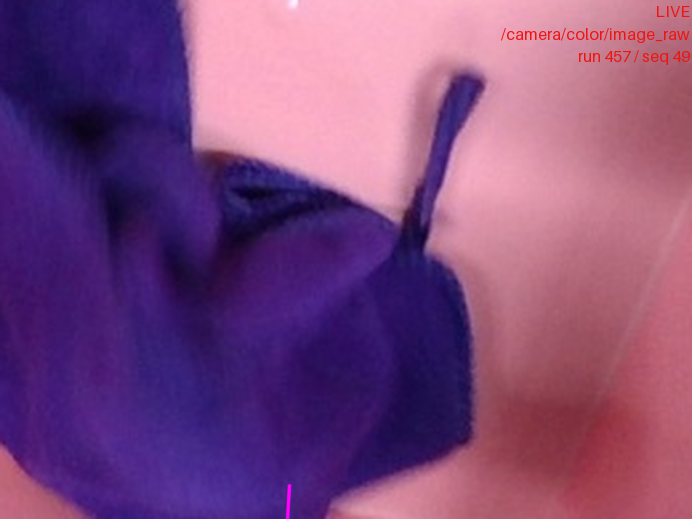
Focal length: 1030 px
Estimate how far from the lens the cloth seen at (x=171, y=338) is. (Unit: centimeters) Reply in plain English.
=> Estimated at 21.2 centimetres.
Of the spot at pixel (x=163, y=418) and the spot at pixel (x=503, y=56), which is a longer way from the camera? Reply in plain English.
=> It would be the spot at pixel (x=503, y=56).
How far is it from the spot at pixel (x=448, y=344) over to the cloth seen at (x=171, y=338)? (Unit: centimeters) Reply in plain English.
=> Close to 8.4 centimetres.
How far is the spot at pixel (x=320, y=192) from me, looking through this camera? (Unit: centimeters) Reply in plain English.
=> It's about 26.4 centimetres away.
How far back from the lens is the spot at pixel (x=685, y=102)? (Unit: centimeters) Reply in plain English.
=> I'd say 26.5 centimetres.
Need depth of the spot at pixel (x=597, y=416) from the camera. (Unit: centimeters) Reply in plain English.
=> Roughly 30.8 centimetres from the viewpoint.
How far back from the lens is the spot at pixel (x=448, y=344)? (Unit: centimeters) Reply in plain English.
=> It's 26.9 centimetres away.
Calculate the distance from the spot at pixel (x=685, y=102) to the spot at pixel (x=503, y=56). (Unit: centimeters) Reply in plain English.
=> Just about 4.6 centimetres.
